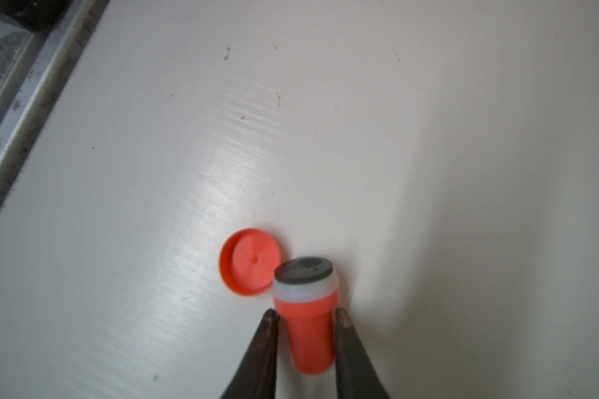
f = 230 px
For the TCP to aim directly at the red cap at column 251, row 254, the required in-plane correction is 2.5 centimetres left and 2.3 centimetres up.
The red cap at column 251, row 254 has a depth from the camera of 9.8 centimetres.
